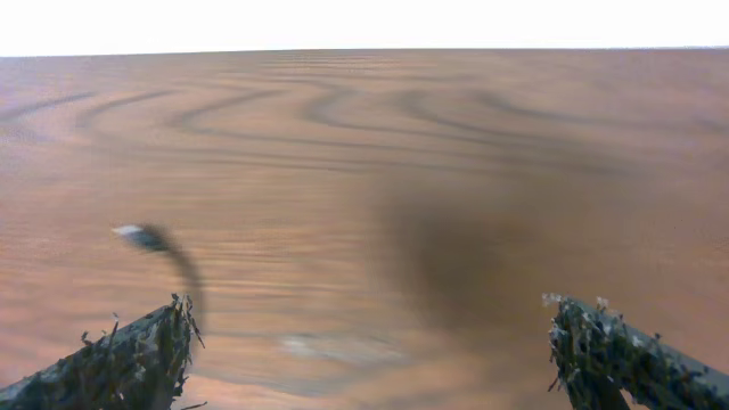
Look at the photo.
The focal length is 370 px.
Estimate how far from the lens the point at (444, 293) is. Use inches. 10.5 inches
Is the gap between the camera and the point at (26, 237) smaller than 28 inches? yes
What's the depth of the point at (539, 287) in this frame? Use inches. 10.4 inches
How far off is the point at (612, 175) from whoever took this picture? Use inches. 11.9 inches
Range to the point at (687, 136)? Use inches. 12.4 inches
